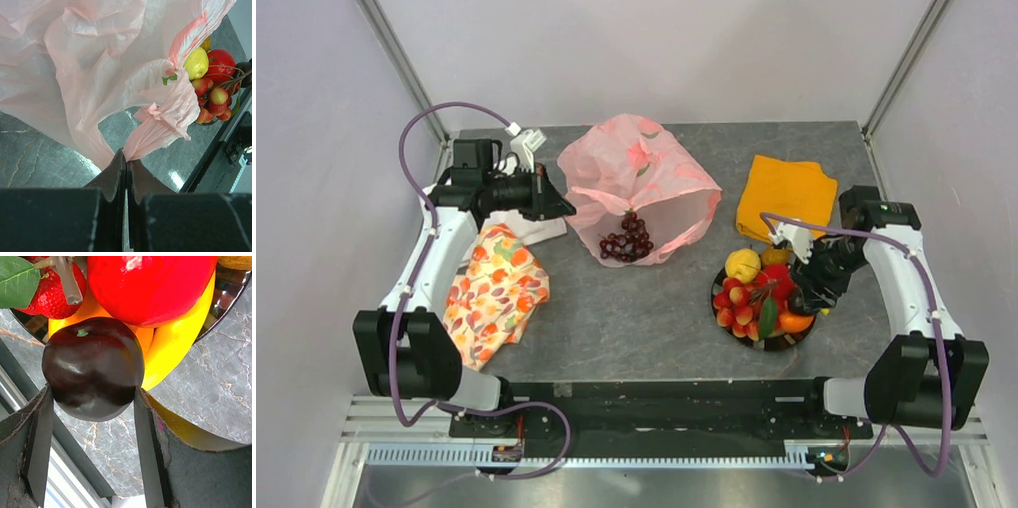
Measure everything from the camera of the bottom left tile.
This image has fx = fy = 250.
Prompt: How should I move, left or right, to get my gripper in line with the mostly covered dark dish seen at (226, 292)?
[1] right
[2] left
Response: [1]

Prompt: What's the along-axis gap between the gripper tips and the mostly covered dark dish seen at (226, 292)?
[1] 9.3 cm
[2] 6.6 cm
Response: [1]

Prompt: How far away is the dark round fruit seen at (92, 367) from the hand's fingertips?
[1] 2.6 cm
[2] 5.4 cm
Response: [1]

